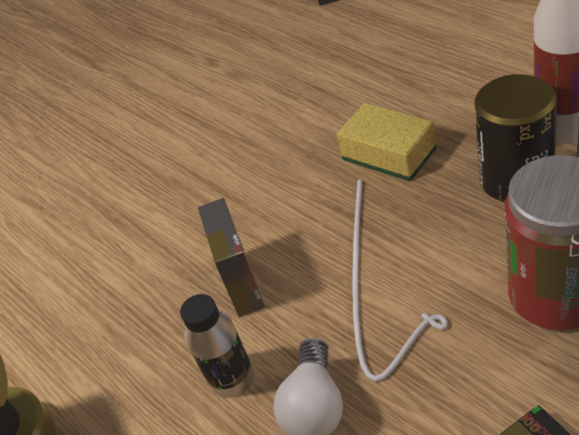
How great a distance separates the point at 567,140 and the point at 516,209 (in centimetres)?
26.0

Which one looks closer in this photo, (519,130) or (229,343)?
(229,343)

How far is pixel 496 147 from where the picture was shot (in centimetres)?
74.4

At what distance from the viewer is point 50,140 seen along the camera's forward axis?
1.047m

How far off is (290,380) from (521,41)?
55.7 cm

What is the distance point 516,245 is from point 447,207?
0.595 feet

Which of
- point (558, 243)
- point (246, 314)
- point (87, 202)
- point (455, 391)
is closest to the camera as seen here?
point (558, 243)

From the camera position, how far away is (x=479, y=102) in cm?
74.1

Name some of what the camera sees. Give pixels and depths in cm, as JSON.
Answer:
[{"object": "can", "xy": [513, 129], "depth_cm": 71.9}, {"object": "sponge", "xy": [387, 141], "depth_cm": 83.8}]

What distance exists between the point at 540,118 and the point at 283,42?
46.6 centimetres

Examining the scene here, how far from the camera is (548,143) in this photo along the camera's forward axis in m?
0.743

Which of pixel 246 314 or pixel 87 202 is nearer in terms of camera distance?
pixel 246 314

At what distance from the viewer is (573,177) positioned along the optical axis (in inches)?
24.27

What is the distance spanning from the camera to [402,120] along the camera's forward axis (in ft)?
2.807

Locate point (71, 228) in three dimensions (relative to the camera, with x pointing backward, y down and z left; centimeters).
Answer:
(-91.5, 1.3, 25.2)

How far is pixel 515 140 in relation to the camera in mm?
728

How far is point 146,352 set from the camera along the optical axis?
76.5 centimetres

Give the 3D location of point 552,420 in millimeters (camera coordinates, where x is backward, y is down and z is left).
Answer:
(-611, 157, -203)
